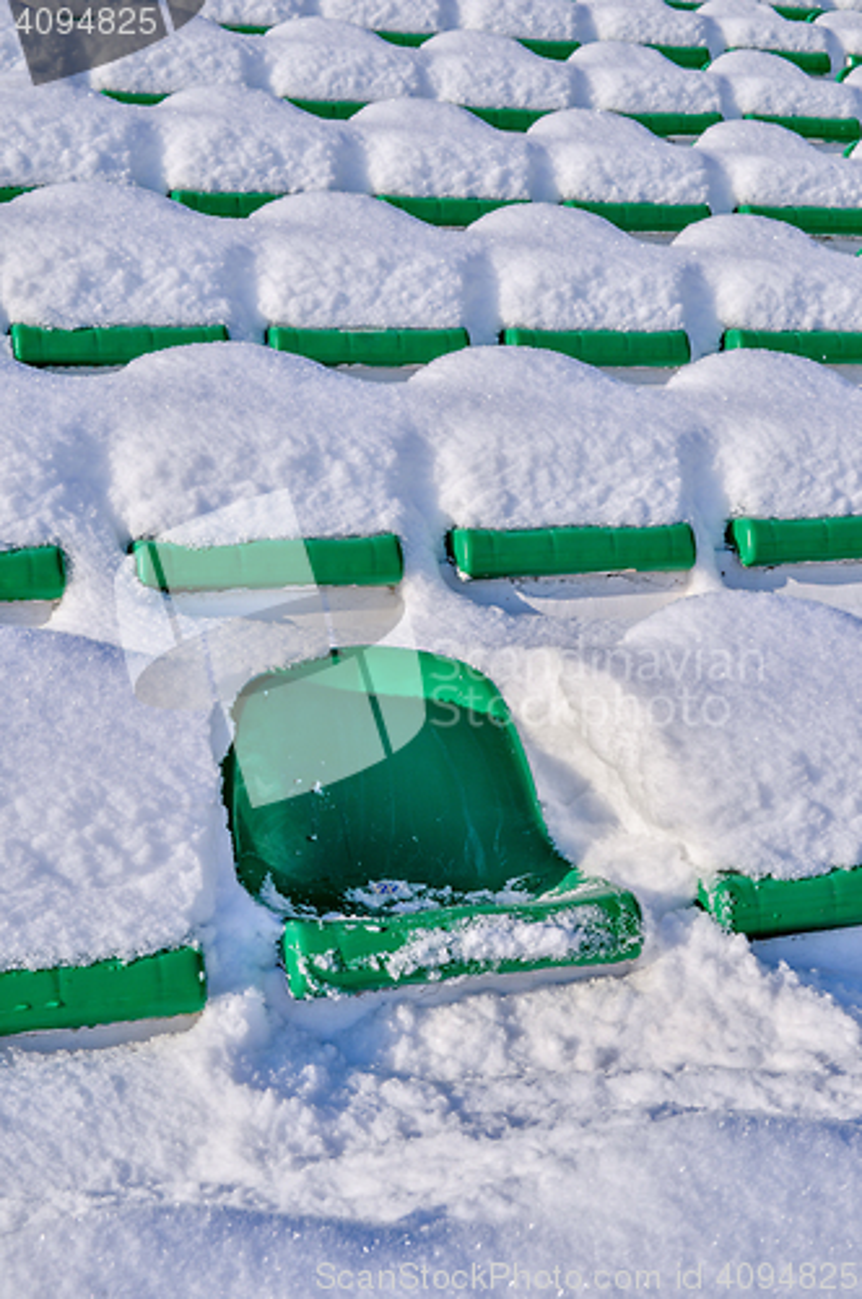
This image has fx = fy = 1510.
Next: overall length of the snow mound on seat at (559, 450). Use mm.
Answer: 415 mm.
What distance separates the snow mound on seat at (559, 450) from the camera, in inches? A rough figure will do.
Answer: 90 in.
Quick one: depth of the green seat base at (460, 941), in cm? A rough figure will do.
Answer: 176 cm.
